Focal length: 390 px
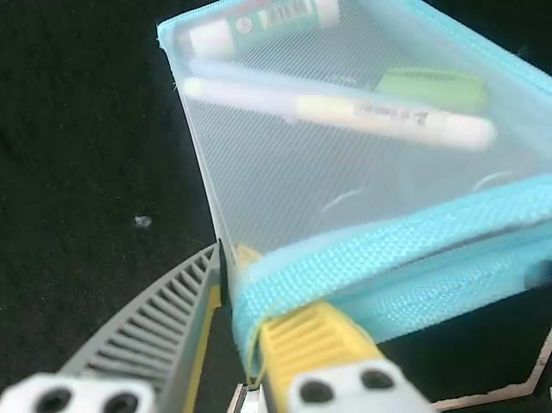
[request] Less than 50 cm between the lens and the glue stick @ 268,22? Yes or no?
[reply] yes
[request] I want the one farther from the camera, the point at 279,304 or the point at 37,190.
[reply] the point at 37,190
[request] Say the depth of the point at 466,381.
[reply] 26.7 cm
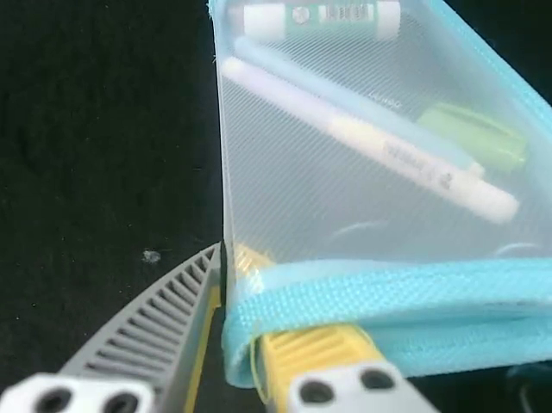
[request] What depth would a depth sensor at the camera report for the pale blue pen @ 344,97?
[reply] 20.8 cm
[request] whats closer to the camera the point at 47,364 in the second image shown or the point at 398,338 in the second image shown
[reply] the point at 398,338 in the second image shown
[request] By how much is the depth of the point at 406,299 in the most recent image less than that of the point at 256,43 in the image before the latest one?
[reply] 15.0 cm
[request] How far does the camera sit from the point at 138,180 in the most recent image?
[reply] 27.5 cm
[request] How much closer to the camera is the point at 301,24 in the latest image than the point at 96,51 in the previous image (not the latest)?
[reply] 6.0 cm
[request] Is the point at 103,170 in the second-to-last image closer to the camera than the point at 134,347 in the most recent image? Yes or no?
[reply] no
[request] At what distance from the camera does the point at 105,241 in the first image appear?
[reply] 30.3 cm
